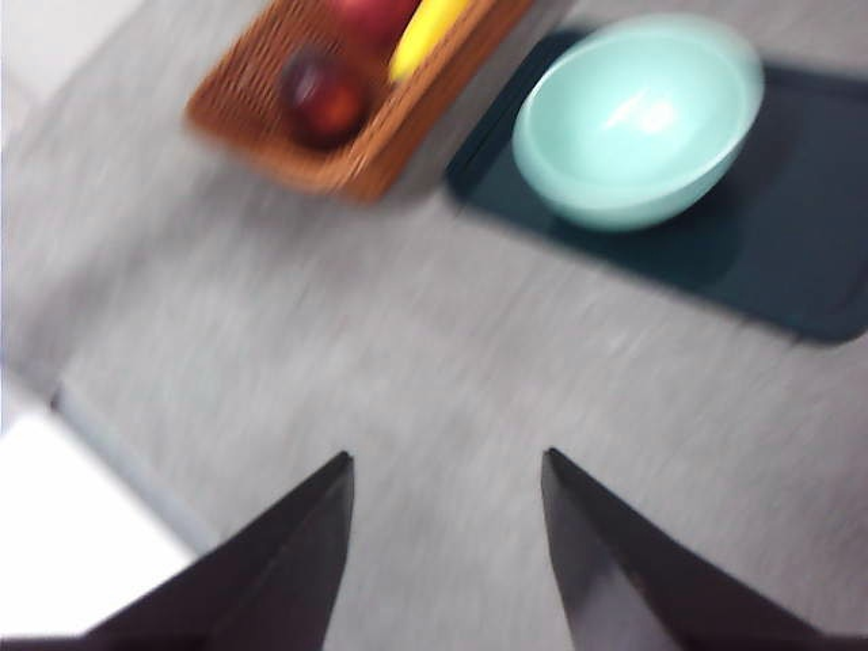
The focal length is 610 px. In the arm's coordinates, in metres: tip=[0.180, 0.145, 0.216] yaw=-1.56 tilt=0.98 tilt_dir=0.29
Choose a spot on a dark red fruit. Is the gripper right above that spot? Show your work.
Dark red fruit: pixel (323, 95)
Going straight down, the gripper lands at: (607, 603)
Offset right in the picture ≈ -0.143 m
Offset up in the picture ≈ 0.329 m
Picture right, in the arm's axes = (cos(yaw), sin(yaw)) = (cos(-1.56), sin(-1.56)) = (0.011, -1.000)
Picture up, in the arm's axes = (-sin(yaw), cos(yaw)) = (1.000, 0.011)
Move = offset right * picture right + offset up * picture up = -0.143 * (0.011, -1.000) + 0.329 * (1.000, 0.011) = (0.327, 0.147) m
Goal = tip + move = (0.180, 0.145) + (0.327, 0.147) = (0.507, 0.292) m
Distance to move = sqrt(0.327^2 + 0.147^2) = 0.359 m
Lined up (within 0.02 m)? 0.359 >= 0.02, so no
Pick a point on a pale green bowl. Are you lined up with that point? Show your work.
Pale green bowl: pixel (640, 115)
Going straight down, the gripper lands at: (607, 603)
Offset right in the picture ≈ 0.061 m
Offset up in the picture ≈ 0.273 m
Picture right, in the arm's axes = (cos(yaw), sin(yaw)) = (cos(-1.56), sin(-1.56)) = (0.011, -1.000)
Picture up, in the arm's axes = (-sin(yaw), cos(yaw)) = (1.000, 0.011)
Move = offset right * picture right + offset up * picture up = 0.061 * (0.011, -1.000) + 0.273 * (1.000, 0.011) = (0.274, -0.058) m
Goal = tip + move = (0.180, 0.145) + (0.274, -0.058) = (0.454, 0.087) m
Distance to move = sqrt(0.274^2 + (-0.058)^2) = 0.280 m
Lined up (within 0.02 m)? 0.280 >= 0.02, so no
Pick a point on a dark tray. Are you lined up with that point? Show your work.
Dark tray: pixel (773, 244)
Going straight down, the gripper lands at: (607, 603)
Offset right in the picture ≈ 0.111 m
Offset up in the picture ≈ 0.169 m
Picture right, in the arm's axes = (cos(yaw), sin(yaw)) = (cos(-1.56), sin(-1.56)) = (0.011, -1.000)
Picture up, in the arm's axes = (-sin(yaw), cos(yaw)) = (1.000, 0.011)
Move = offset right * picture right + offset up * picture up = 0.111 * (0.011, -1.000) + 0.169 * (1.000, 0.011) = (0.170, -0.109) m
Goal = tip + move = (0.180, 0.145) + (0.170, -0.109) = (0.350, 0.036) m
Distance to move = sqrt(0.170^2 + (-0.109)^2) = 0.202 m
Lined up (within 0.02 m)? 0.202 >= 0.02, so no
